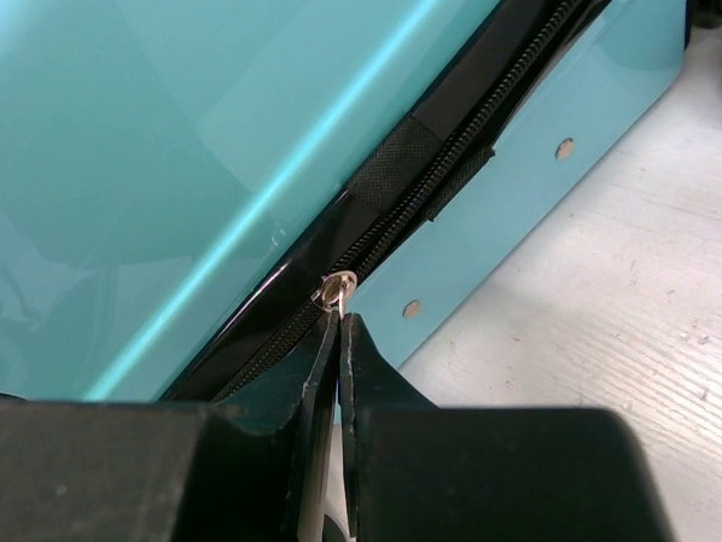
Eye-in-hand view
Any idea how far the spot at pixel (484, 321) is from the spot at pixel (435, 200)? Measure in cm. 10.5
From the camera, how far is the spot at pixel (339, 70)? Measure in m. 0.129
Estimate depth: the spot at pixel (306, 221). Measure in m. 0.145
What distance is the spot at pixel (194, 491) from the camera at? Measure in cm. 3.2
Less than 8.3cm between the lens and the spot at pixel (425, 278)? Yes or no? No.
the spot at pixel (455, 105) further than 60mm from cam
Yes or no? Yes.
